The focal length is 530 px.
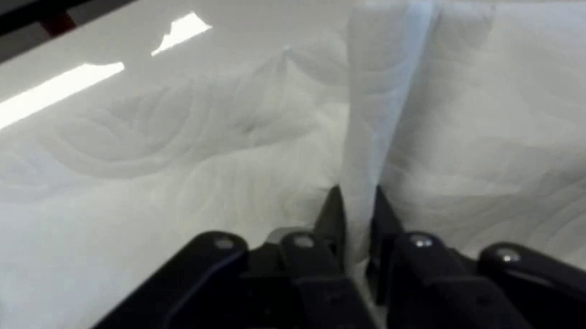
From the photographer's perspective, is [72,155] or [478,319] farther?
[72,155]

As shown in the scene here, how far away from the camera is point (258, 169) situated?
0.563 ft

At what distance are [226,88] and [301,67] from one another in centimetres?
2.6

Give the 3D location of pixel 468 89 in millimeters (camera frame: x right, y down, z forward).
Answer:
(55, -24, 173)

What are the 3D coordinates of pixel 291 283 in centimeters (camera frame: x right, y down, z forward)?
(0.0, 2.5, 10.9)

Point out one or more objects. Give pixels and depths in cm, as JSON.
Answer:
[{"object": "paper towel", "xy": [146, 209], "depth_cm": 16.9}]

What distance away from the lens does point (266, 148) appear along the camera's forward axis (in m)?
0.173

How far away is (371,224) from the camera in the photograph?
0.500 feet

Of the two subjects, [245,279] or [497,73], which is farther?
[497,73]

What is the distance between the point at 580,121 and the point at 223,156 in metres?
0.112

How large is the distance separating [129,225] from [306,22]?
0.317 ft

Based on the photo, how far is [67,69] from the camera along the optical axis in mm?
184

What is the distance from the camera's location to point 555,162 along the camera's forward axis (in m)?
0.166

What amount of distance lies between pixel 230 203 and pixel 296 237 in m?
0.045

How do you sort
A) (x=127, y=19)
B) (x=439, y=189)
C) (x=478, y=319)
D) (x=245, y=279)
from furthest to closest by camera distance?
1. (x=127, y=19)
2. (x=439, y=189)
3. (x=245, y=279)
4. (x=478, y=319)

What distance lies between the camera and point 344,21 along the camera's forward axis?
7.68 inches

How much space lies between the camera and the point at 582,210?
0.558ft

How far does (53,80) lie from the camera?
18.3 cm
